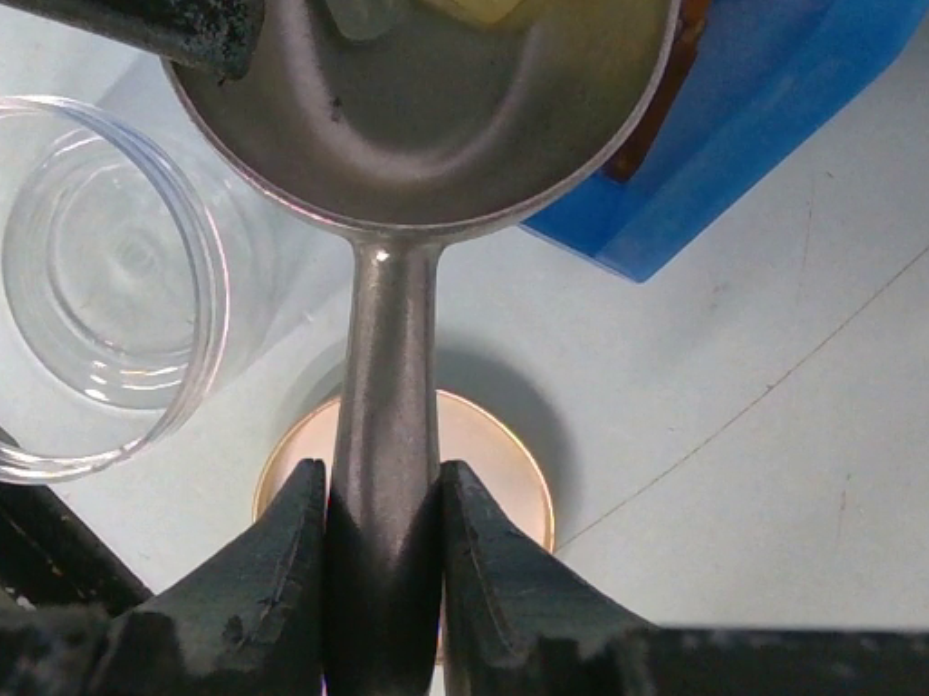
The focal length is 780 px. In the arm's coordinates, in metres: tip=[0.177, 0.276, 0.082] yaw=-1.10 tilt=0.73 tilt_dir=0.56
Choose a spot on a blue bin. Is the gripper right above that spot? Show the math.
Blue bin: pixel (837, 26)
Where the gripper would land: (384, 479)
Error right in the picture ≈ 0.065 m
Error up in the picture ≈ 0.071 m
Picture right, in the arm's axes = (cos(yaw), sin(yaw)) = (cos(-1.10), sin(-1.10)) = (0.454, -0.891)
Picture up, in the arm's axes = (-sin(yaw), cos(yaw)) = (0.891, 0.454)
Move = error right * picture right + error up * picture up = 0.065 * (0.454, -0.891) + 0.071 * (0.891, 0.454) = (0.093, -0.026) m
Target = tip + move = (0.177, 0.276) + (0.093, -0.026) = (0.270, 0.250) m
Distance to move = sqrt(0.093^2 + (-0.026)^2) = 0.097 m
Lined up (within 0.02 m)? 0.097 >= 0.02, so no
